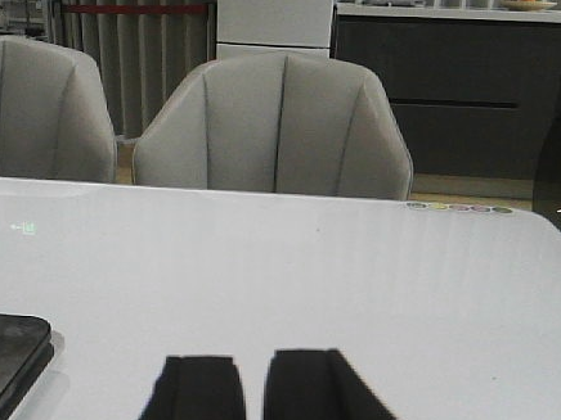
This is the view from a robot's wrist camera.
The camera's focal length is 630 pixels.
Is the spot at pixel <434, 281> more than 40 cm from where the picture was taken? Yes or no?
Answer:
yes
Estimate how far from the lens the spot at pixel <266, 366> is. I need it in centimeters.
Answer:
about 48.6 cm
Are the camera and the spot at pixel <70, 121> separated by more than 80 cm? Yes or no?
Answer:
yes
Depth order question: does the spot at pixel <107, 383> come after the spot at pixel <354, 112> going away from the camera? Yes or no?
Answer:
no
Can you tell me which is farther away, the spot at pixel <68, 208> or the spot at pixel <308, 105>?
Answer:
the spot at pixel <308, 105>
